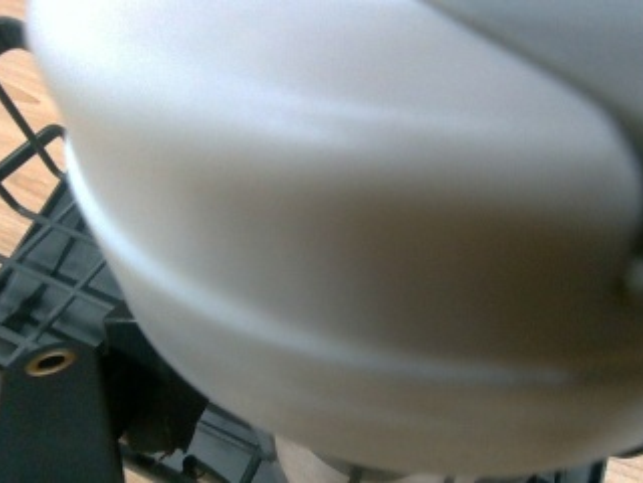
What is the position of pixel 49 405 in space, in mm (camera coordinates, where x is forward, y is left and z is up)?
(58, 35, -21)

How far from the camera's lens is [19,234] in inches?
8.73

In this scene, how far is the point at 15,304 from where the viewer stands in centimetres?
17.6

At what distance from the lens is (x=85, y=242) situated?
0.601 ft

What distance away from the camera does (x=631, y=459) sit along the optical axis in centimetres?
16.0

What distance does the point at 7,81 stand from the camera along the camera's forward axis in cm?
28.9

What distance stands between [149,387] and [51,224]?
0.135 m

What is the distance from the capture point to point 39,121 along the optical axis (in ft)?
0.885

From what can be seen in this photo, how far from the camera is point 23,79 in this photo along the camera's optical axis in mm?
291

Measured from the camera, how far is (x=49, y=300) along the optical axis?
0.177 meters

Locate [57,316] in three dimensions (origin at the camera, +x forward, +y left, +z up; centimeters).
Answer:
(17.4, 10.0, -2.9)

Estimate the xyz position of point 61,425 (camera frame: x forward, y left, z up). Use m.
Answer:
(0.055, 0.032, -0.022)

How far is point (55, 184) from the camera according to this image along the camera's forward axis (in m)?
0.239
